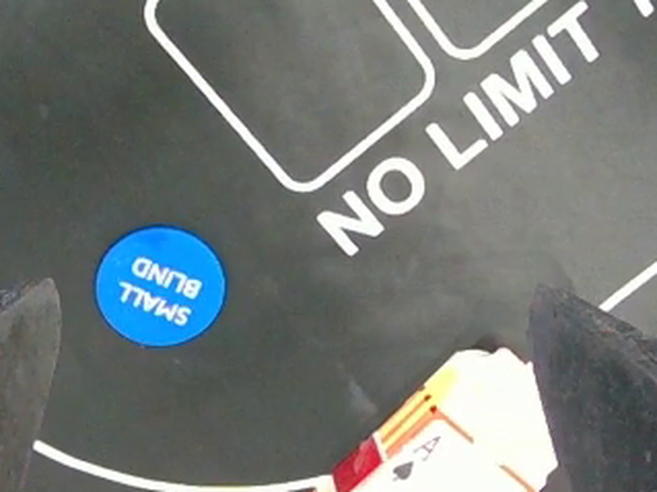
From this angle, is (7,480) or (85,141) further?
(85,141)

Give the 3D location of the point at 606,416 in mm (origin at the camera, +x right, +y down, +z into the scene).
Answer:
(39, 24, 116)

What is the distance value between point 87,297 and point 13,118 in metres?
0.074

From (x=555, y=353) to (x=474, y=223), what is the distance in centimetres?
19.3

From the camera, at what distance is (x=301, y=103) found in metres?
0.299

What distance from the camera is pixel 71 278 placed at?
30.8 centimetres

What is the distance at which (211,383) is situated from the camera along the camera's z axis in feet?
1.096

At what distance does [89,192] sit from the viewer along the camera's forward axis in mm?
298

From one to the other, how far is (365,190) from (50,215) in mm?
120

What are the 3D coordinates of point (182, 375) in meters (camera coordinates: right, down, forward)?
(-0.060, 0.053, 0.331)

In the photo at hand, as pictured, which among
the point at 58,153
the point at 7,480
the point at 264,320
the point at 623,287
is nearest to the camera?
the point at 7,480

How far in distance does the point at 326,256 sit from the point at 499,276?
7.4cm

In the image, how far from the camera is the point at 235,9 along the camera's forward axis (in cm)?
28.3

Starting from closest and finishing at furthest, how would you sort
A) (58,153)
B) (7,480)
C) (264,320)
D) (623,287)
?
1. (7,480)
2. (58,153)
3. (264,320)
4. (623,287)

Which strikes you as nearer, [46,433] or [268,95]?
[268,95]

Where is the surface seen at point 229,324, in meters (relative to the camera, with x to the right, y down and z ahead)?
(-0.040, 0.031, 0.326)

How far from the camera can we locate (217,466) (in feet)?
1.144

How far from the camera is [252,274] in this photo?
32.0 centimetres

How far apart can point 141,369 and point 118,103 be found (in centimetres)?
10.8

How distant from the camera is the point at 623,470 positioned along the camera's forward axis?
0.110 metres

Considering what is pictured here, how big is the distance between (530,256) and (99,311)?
0.176 meters

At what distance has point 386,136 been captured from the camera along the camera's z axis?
30.9cm
